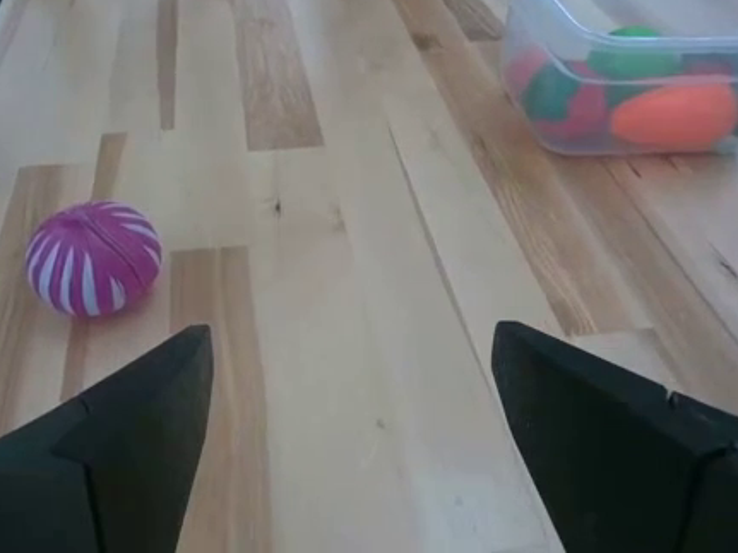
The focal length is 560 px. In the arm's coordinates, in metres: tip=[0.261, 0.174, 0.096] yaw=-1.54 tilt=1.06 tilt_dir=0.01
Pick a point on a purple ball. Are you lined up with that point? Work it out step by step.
Purple ball: pixel (96, 252)
Spot straight below the gripper: (318, 513)
Gap right in the picture ≈ -0.091 m
Gap up in the picture ≈ 0.089 m
Picture right, in the arm's axes = (cos(yaw), sin(yaw)) = (cos(-1.54), sin(-1.54)) = (0.031, -1.000)
Picture up, in the arm's axes = (-sin(yaw), cos(yaw)) = (1.000, 0.031)
Move = gap right · picture right + gap up · picture up = -0.091 · (0.031, -1.000) + 0.089 · (1.000, 0.031) = (0.086, 0.094) m
New position = tip + move = (0.261, 0.174) + (0.086, 0.094) = (0.347, 0.268) m
Length of the move = √(0.086² + 0.094²) = 0.127 m
Lined up (within 0.02 m)? 0.127 ≥ 0.02, so no
